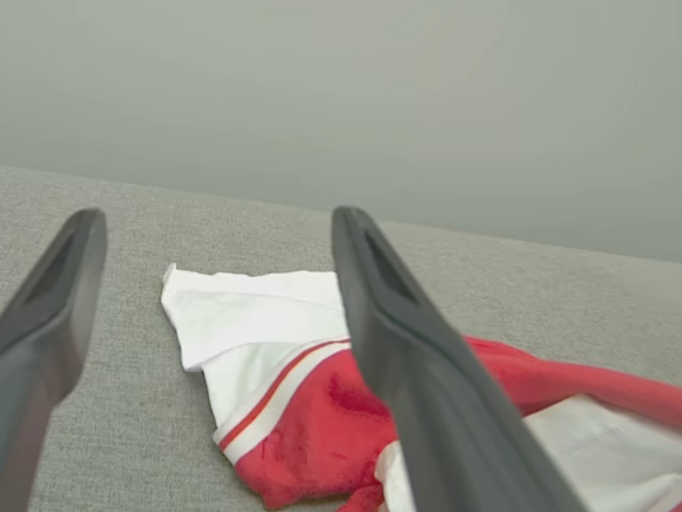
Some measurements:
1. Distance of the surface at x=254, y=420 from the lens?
The camera is 253 millimetres from the surface at x=254, y=420.
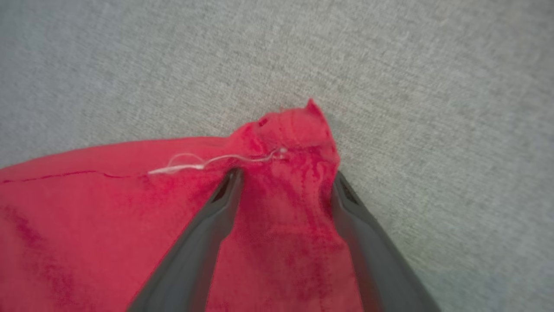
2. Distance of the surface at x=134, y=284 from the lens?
The camera is 114 millimetres from the surface at x=134, y=284.
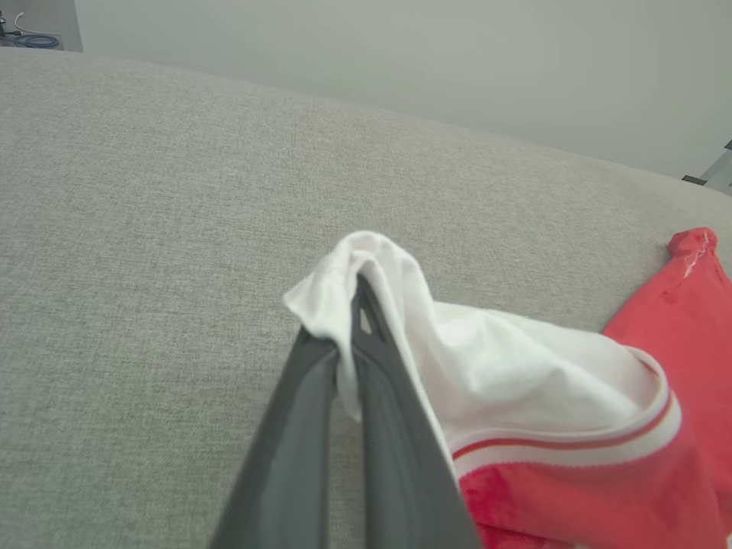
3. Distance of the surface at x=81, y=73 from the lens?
The camera is 276 millimetres from the surface at x=81, y=73.
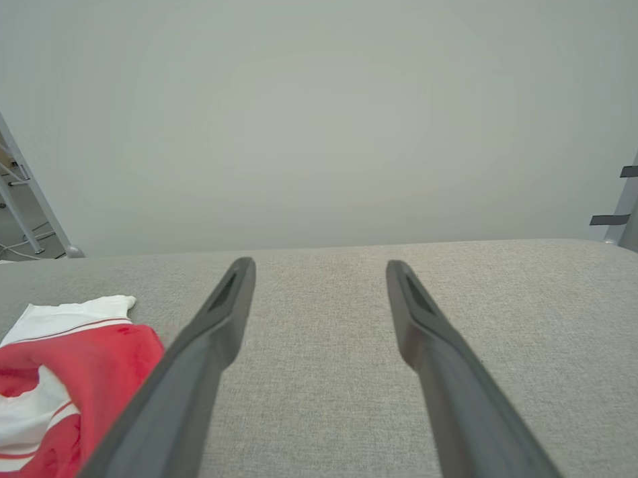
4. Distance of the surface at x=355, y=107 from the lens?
The camera is 548 millimetres from the surface at x=355, y=107.
